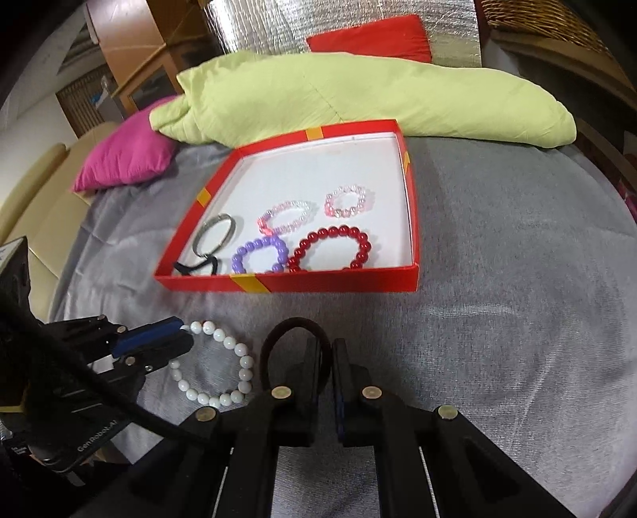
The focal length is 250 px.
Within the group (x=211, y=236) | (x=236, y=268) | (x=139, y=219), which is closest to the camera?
(x=236, y=268)

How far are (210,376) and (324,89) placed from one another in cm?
41.3

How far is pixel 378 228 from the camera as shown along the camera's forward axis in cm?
20.7

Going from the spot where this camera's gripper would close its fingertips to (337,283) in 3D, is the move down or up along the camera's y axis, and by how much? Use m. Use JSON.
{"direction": "up", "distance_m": 0.035}

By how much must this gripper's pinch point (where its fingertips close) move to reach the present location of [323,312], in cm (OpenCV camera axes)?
(0.0, -1.3, 5.1)

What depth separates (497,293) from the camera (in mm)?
150

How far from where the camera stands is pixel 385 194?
230mm

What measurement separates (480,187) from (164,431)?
315 mm

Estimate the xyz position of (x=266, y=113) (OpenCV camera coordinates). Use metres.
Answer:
(-0.098, -0.292, 0.346)

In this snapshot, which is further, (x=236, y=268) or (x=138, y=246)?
(x=138, y=246)

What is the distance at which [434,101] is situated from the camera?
0.254 m

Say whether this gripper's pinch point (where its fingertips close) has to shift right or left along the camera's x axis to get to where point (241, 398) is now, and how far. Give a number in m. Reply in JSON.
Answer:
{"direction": "left", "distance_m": 0.058}

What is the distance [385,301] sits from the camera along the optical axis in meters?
0.172

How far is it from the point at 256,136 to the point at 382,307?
39.7 cm

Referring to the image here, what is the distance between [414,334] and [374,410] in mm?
90

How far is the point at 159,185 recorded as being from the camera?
51.6 cm

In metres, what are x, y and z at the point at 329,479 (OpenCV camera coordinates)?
(0.005, 0.124, 0.115)

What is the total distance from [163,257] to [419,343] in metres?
0.276

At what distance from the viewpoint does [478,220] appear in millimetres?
192

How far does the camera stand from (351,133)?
0.313 meters

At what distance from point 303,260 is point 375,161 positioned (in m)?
0.165

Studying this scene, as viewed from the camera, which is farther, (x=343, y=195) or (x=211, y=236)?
(x=211, y=236)

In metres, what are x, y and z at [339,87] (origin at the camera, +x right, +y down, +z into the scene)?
(0.026, -0.304, 0.294)

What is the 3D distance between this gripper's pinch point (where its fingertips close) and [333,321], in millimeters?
46

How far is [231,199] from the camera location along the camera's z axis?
0.310m

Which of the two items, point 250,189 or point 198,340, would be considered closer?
point 198,340

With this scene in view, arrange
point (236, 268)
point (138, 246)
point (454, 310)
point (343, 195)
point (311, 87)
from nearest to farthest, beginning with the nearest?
point (454, 310) < point (236, 268) < point (343, 195) < point (311, 87) < point (138, 246)
